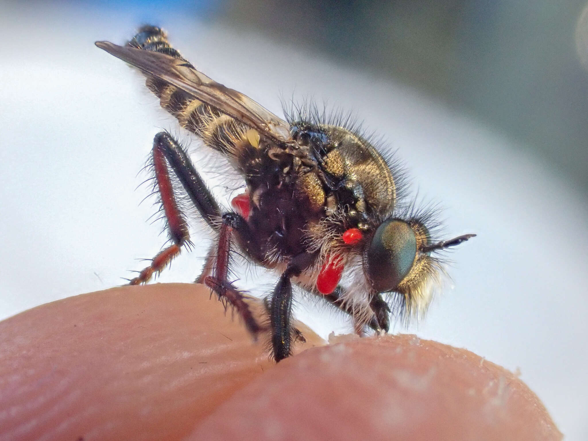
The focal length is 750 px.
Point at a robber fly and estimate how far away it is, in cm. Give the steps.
Location: (287, 202)
Edges: (96, 43), (422, 308)
Size in the image = sqrt((422 - 96)**2 + (308 - 43)**2) = 420 px
True size ~ 1.2 cm
Depth = focal length * true size / size in the image = 750 * 1.2 / 420 = 2.1 cm
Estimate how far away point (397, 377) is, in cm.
1.7
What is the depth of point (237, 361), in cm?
2.0
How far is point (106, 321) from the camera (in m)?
0.020
